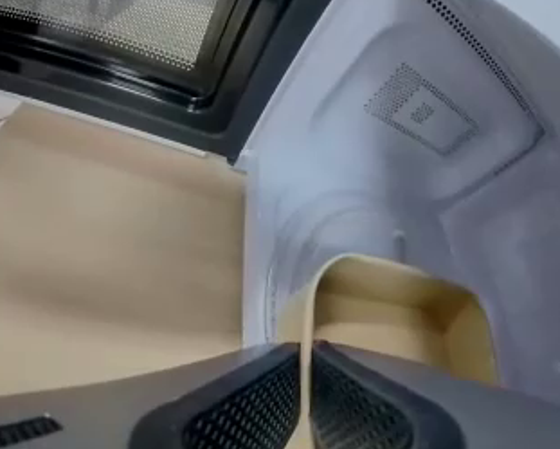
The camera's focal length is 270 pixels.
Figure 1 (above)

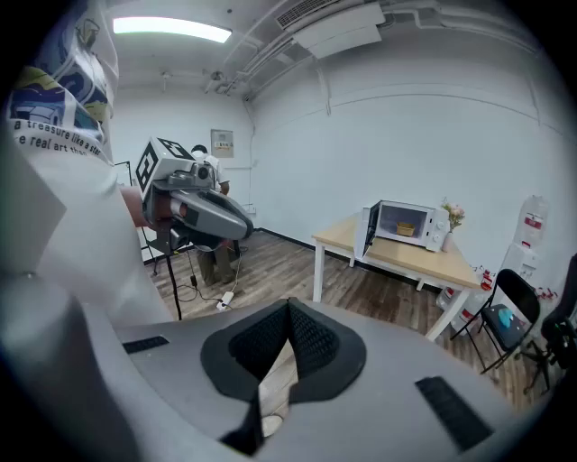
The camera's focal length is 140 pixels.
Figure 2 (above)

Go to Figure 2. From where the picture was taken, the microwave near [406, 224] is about 76 centimeters away.
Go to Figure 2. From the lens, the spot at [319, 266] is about 98 centimeters away.
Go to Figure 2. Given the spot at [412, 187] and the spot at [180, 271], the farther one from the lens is the spot at [180, 271].
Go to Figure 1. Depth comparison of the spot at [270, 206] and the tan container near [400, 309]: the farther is the spot at [270, 206].
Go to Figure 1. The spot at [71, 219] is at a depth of 17 centimeters.
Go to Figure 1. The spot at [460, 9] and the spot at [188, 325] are 27 centimeters apart.
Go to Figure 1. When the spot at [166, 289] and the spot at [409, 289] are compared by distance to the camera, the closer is the spot at [409, 289].
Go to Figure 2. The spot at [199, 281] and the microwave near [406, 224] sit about 214 centimeters from each other.
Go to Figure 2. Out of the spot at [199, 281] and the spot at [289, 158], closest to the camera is the spot at [199, 281].
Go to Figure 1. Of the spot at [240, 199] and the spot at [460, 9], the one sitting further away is the spot at [240, 199].
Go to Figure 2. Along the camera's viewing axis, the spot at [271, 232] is 287 centimeters out.
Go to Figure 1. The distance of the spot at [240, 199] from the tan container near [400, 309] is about 16 centimeters.
